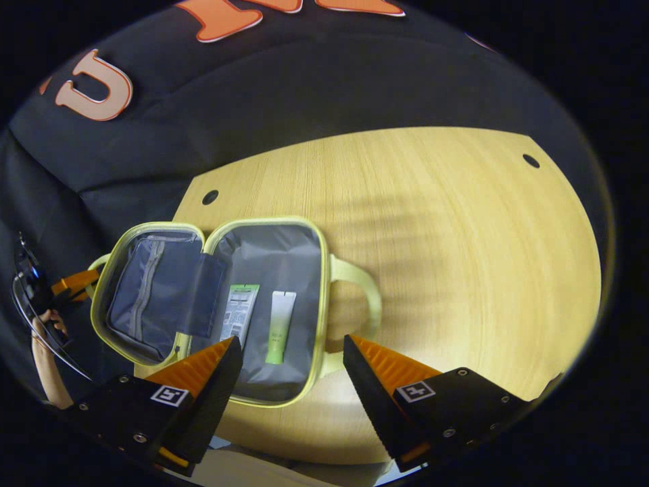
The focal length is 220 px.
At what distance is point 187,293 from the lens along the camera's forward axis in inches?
11.09

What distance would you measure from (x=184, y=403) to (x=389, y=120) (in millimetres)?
591

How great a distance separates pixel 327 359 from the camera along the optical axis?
0.234m

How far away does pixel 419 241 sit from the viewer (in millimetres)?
335

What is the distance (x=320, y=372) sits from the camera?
0.222 m

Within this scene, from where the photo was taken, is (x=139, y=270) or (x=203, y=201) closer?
(x=139, y=270)

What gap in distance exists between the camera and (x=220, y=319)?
0.305 m

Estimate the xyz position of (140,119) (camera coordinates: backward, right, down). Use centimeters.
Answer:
(-29.0, -40.5, -34.7)

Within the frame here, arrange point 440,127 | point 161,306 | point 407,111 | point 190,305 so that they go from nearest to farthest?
1. point 190,305
2. point 161,306
3. point 407,111
4. point 440,127

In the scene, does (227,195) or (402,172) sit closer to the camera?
(402,172)

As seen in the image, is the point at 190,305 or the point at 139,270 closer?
the point at 190,305

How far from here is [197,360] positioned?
0.096 meters

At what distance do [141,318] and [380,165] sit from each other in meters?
0.613

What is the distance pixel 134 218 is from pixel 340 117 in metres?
0.720

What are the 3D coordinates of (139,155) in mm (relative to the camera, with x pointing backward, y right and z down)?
(-401, -501, -297)

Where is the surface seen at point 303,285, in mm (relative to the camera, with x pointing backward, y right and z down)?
(-320, -31, 70)

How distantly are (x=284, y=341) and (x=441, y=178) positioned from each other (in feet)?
1.445

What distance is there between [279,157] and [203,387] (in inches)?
22.24

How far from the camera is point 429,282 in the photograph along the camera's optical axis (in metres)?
0.301

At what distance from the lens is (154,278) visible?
1.124ft

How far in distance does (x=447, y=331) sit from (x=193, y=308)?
38.0 centimetres

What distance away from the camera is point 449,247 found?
12.55 inches

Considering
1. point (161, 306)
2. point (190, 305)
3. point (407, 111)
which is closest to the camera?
point (190, 305)
